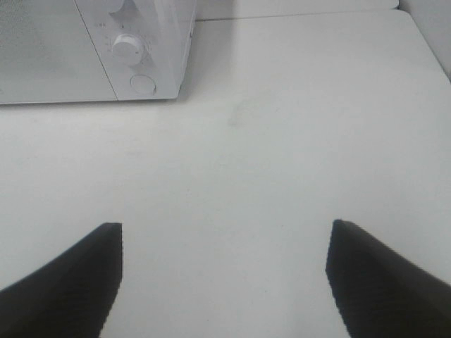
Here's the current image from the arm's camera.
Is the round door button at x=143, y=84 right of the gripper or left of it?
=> left
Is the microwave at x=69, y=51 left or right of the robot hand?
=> left
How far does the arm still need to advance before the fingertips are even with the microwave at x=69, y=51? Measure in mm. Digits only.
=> 388
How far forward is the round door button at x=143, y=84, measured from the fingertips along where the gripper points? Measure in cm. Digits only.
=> 40.9
